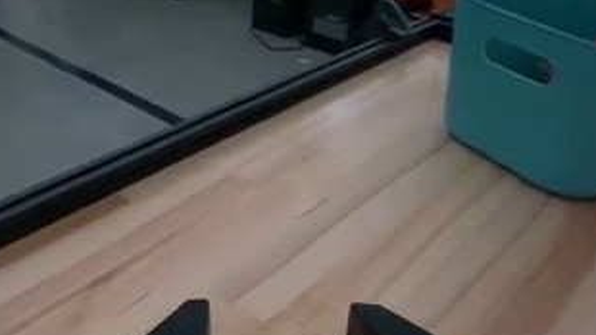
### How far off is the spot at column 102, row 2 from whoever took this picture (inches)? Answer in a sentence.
The range from the camera to the spot at column 102, row 2 is 135.5 in.

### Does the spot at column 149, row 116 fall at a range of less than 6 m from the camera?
yes

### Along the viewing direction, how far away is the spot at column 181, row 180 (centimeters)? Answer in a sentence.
The depth of the spot at column 181, row 180 is 44.8 cm.

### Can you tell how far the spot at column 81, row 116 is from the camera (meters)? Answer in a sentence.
Relative to the camera, the spot at column 81, row 116 sits at a depth of 2.235 m.

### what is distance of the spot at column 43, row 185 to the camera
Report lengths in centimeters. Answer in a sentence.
The camera is separated from the spot at column 43, row 185 by 39.5 cm.

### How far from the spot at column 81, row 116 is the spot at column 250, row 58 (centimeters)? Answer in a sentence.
The direct distance between the spot at column 250, row 58 and the spot at column 81, row 116 works out to 96.1 cm.

